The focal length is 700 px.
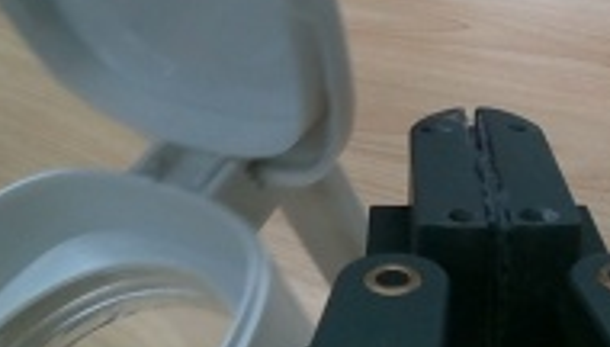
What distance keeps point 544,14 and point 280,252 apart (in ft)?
0.523

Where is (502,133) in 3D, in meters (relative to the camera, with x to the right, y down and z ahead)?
(0.031, -0.006, 0.105)

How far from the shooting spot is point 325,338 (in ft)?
0.211

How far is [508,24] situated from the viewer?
0.303 m

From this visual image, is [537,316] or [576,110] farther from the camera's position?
[576,110]

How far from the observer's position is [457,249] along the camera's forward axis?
80 mm

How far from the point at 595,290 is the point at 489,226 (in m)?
0.015

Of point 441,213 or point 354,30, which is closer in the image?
point 441,213

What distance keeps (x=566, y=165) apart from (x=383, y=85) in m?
0.094

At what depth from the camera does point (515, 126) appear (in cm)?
10.8

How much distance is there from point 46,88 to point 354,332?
361 millimetres

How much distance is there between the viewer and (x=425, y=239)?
0.080m

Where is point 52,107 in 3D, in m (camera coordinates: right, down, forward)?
(-0.125, -0.034, 0.375)

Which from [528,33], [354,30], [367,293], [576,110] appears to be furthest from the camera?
[354,30]

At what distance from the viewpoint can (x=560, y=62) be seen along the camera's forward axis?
27.4 centimetres

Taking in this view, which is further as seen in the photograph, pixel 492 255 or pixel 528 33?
pixel 528 33

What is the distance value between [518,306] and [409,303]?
0.059 feet

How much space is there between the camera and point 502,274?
0.259ft

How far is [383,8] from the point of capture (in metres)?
0.346

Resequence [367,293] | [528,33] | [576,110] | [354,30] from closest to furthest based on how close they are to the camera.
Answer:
1. [367,293]
2. [576,110]
3. [528,33]
4. [354,30]

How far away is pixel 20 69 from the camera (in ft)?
1.371

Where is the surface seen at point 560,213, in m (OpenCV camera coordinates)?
(0.030, 0.005, 0.079)

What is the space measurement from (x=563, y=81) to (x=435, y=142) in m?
0.186
